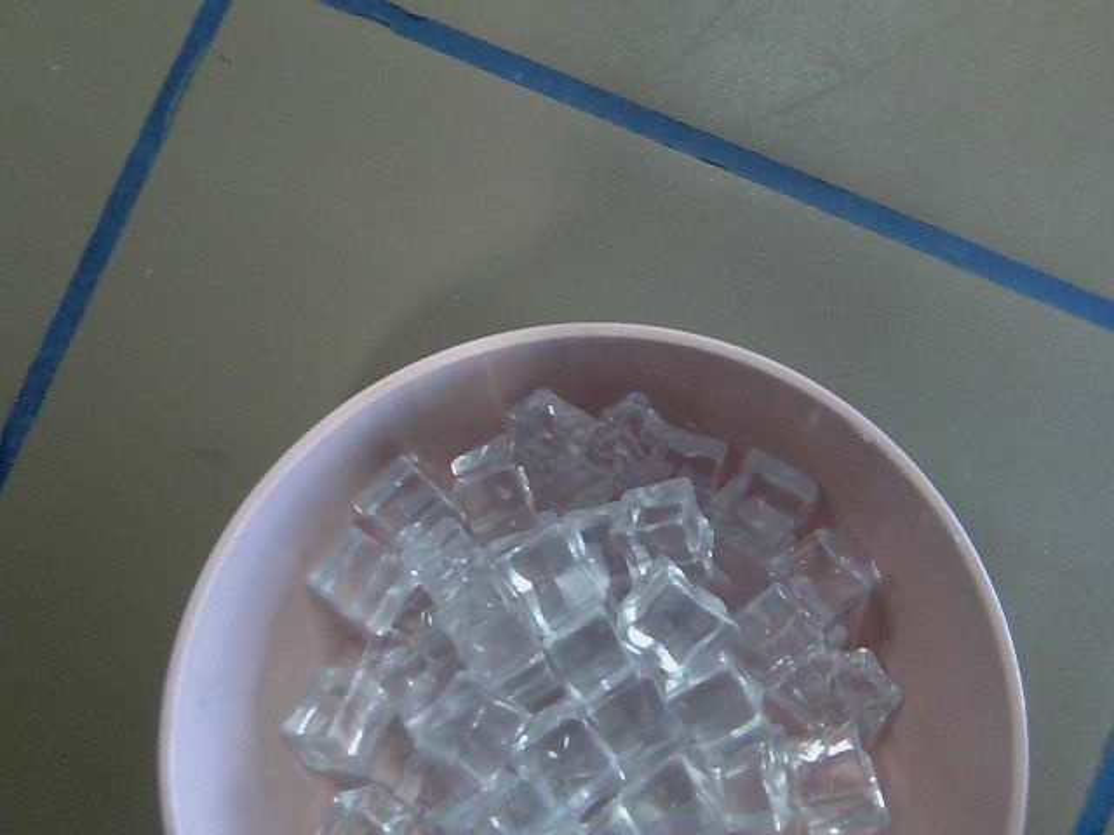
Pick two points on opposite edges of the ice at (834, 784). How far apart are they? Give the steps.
Actual size: about 2.4 cm
Endpoints: (791, 796), (875, 774)
Size in the image = sqrt((875 - 791)^2 + (796 - 774)^2) = 87 px
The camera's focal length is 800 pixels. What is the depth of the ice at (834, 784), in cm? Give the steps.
Depth = focal length * actual size / size in the image = 800 * 2.4 / 87 = 22.1 cm
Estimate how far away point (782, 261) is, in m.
0.29
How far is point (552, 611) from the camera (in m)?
0.23
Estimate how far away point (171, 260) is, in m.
0.29
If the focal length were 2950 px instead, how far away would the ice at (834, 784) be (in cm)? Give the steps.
Depth = focal length * actual size / size in the image = 2950 * 2.4 / 87 = 81.4 cm
